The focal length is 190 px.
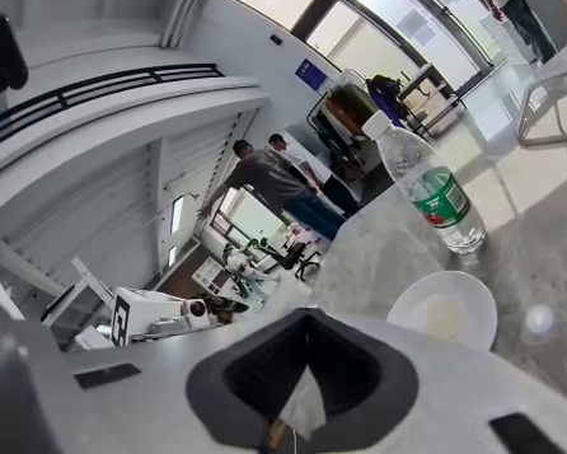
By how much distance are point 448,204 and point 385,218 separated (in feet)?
1.085

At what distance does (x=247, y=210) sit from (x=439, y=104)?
5.186 meters

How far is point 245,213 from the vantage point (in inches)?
226.99

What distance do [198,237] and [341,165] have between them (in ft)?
15.985

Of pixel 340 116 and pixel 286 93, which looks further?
pixel 286 93

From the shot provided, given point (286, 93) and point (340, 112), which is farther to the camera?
point (286, 93)

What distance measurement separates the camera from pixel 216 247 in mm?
5992

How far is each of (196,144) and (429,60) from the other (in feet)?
13.544

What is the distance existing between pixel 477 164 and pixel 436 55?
11.360 ft

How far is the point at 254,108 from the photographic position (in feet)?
10.544

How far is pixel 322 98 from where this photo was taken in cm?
269.6

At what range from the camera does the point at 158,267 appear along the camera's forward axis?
5024 millimetres

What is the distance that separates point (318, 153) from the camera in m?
3.099

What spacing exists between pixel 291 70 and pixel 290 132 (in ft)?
3.619

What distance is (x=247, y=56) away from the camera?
277.6 centimetres

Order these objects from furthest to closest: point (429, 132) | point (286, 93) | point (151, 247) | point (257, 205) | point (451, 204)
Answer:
point (257, 205), point (151, 247), point (286, 93), point (429, 132), point (451, 204)

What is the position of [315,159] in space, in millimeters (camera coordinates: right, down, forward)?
(502, -1071, 2907)

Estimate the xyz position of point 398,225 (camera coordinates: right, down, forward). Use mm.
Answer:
(286, -1, 429)

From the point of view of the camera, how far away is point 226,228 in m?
6.253

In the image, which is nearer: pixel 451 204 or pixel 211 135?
pixel 451 204

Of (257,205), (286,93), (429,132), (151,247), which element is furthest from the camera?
(257,205)

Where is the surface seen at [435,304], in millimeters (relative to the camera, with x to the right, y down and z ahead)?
(217, 118, 221)

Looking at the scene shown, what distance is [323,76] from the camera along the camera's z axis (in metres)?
2.542
